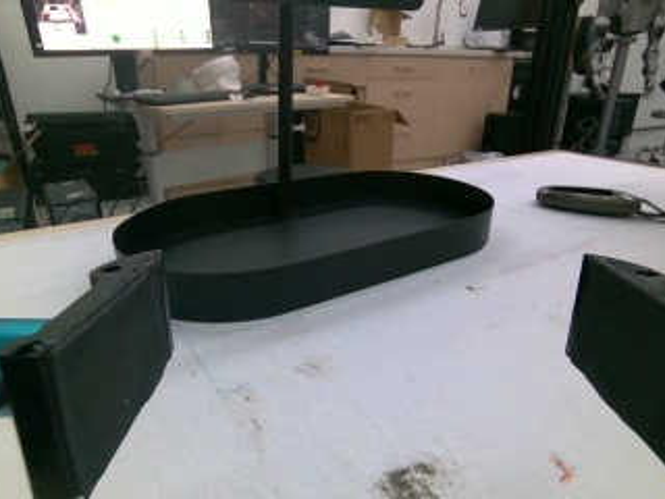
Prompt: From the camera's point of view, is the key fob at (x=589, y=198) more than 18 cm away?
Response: yes

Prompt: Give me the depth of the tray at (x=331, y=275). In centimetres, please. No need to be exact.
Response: 27 cm

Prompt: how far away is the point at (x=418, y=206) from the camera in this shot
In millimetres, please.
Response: 438 mm

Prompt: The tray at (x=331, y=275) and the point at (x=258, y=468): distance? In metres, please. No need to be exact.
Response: 0.13 m

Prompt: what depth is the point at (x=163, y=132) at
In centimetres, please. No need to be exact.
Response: 181 cm

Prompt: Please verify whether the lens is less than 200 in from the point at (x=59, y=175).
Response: yes

